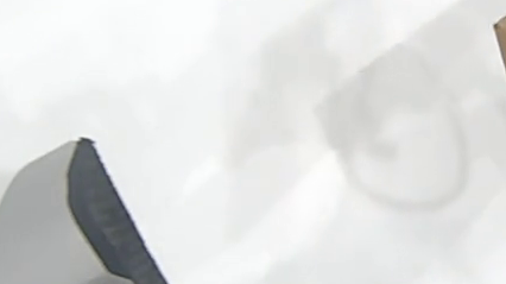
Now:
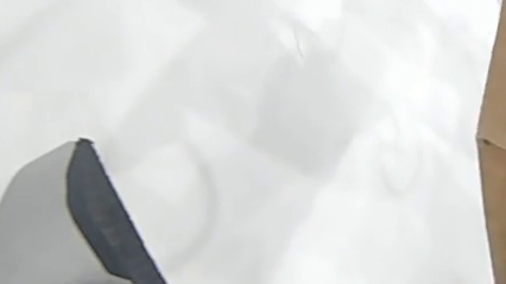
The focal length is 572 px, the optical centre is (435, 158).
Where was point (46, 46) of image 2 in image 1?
[334, 29]
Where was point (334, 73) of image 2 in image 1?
out of view
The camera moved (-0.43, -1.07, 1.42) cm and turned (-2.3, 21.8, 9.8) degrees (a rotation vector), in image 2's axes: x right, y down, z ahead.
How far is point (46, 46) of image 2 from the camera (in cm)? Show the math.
Same point in image 1: (334, 29)
Lens distortion: too large to triangulate
Depth by eye ≈ 21.5 cm
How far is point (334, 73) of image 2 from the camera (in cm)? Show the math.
Same point in image 1: out of view, so can't triangulate
Depth by eye ≈ 37.4 cm
